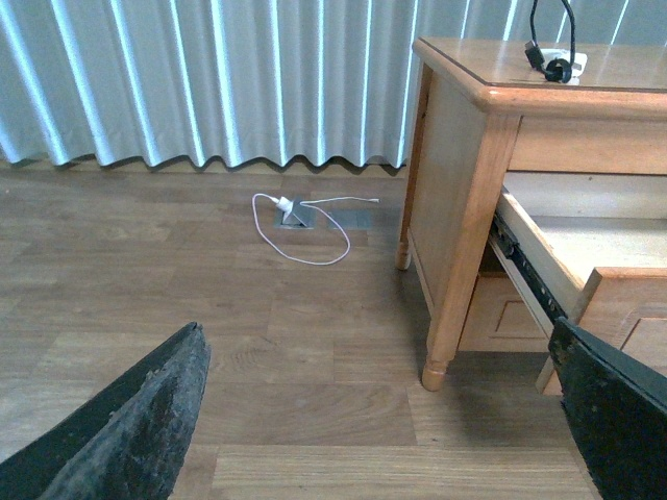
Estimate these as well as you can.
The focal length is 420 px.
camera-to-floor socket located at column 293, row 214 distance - 1.23 m
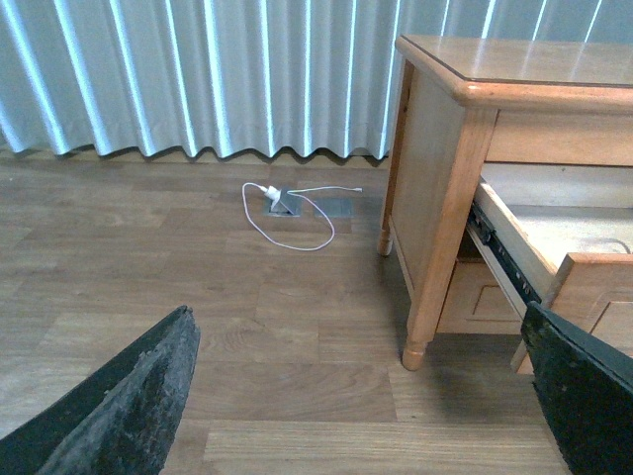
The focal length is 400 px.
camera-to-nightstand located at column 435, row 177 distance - 0.56 m
